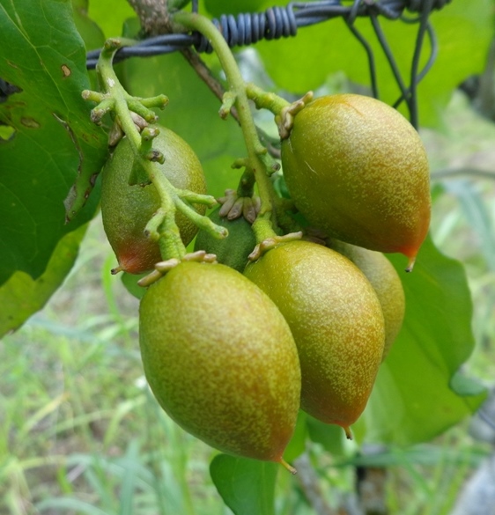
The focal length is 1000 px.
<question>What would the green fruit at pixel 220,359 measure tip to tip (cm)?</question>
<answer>Around 3.1 centimeters long.</answer>
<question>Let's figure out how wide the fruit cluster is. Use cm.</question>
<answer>It's about 5.2 centimeters across.</answer>
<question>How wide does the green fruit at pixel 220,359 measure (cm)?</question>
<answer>Something like 2.1 centimeters.</answer>
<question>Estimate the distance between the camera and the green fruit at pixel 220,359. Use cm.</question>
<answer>Estimated at 13.9 centimeters.</answer>
